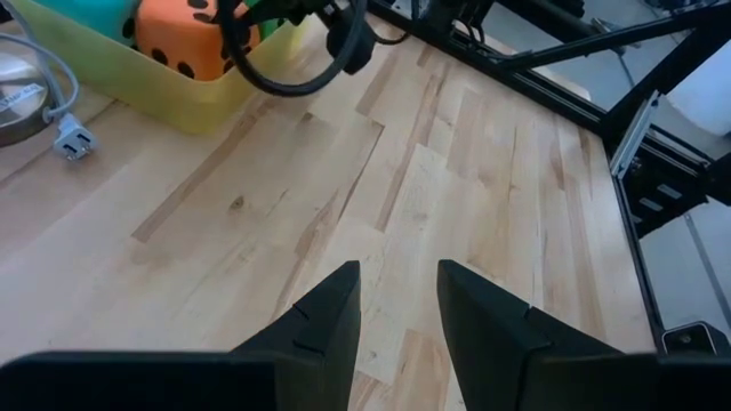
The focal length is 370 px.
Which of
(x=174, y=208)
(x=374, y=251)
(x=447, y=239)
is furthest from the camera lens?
(x=447, y=239)

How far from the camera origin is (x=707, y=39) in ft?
1.722

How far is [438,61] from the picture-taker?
61.0 centimetres

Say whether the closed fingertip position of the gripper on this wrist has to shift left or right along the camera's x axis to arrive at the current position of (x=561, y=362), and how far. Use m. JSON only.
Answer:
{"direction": "right", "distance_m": 0.017}

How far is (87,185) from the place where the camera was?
272 mm

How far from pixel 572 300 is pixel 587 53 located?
41.8cm

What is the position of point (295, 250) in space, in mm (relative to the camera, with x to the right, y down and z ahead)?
(-60, 34, 302)

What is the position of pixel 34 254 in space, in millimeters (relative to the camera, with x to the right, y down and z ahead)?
(-213, 29, 233)

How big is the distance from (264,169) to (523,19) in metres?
0.890

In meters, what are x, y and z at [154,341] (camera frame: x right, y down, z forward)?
(-0.133, 0.083, 0.228)

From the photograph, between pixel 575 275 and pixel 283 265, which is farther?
pixel 575 275

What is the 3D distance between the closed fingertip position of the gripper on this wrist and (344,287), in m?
0.030

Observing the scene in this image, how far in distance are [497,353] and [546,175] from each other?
505mm

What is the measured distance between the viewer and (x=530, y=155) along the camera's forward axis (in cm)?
53.3

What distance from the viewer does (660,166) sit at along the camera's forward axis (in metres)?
0.663

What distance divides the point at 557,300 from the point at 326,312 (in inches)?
14.66

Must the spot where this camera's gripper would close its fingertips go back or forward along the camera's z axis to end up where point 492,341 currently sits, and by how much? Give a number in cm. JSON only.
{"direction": "back", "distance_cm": 3.8}

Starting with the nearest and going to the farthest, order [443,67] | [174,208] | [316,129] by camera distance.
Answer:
[174,208] → [316,129] → [443,67]

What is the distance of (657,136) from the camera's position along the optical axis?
2.272 feet

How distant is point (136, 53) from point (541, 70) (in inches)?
27.01

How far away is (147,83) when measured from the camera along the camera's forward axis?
30.4cm

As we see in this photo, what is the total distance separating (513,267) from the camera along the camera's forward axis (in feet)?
1.251

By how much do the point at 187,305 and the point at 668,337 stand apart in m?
0.456

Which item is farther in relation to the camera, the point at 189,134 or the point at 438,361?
the point at 189,134

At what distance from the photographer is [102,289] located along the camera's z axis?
9.24 inches

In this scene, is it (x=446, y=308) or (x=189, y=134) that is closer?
(x=446, y=308)

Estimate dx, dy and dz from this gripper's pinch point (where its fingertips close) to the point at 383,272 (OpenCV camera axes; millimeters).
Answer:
(2, 35, 211)
